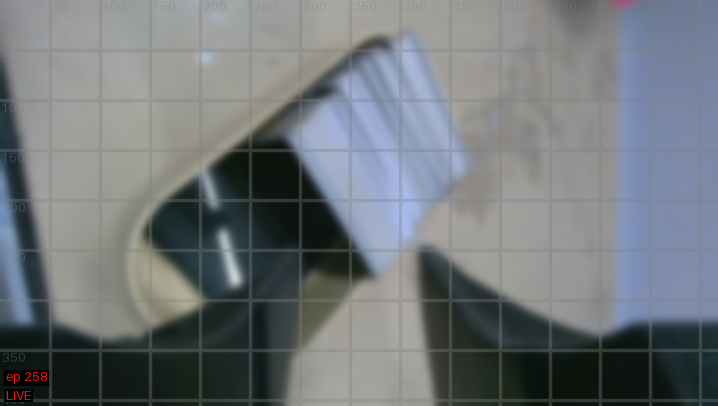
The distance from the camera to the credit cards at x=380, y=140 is 19.3 cm.
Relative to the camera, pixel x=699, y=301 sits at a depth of 47.1 cm.
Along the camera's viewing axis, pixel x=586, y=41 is 41.4 cm out.
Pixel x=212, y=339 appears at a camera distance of 6.5 cm.
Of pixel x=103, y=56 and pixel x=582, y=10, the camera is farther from pixel x=582, y=10.
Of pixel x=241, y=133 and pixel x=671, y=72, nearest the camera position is pixel x=241, y=133.
